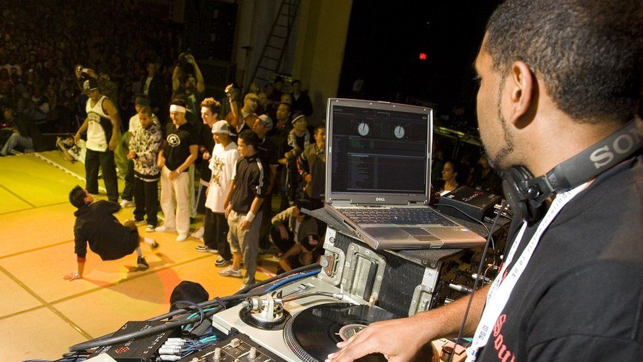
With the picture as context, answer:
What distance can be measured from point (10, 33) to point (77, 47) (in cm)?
133

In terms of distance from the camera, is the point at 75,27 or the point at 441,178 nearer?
the point at 441,178

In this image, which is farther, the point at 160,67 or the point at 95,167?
the point at 160,67

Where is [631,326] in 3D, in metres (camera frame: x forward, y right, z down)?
(0.62, 0.39, 0.18)

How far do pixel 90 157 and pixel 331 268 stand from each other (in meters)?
5.71

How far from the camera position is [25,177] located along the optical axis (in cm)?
692

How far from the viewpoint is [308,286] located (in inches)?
66.8

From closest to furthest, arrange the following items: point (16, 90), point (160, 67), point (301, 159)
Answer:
point (301, 159), point (16, 90), point (160, 67)

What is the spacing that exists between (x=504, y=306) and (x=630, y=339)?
0.72 feet

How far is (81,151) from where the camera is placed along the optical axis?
24.9 feet

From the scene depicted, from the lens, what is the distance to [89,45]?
37.8ft

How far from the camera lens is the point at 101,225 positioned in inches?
173

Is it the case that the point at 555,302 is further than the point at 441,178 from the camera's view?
No

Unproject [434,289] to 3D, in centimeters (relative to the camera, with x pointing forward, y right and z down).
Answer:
(150, 34, 33)

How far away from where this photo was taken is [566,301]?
67 cm

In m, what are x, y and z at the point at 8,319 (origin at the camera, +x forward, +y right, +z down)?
(3.77, -2.38, 1.06)

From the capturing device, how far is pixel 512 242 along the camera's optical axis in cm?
110

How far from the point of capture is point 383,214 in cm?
174

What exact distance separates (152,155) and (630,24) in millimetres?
5518

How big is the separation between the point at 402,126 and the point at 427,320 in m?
0.91

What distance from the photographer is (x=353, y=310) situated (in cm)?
151

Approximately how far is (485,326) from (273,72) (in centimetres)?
1127

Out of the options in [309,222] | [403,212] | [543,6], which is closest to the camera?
[543,6]
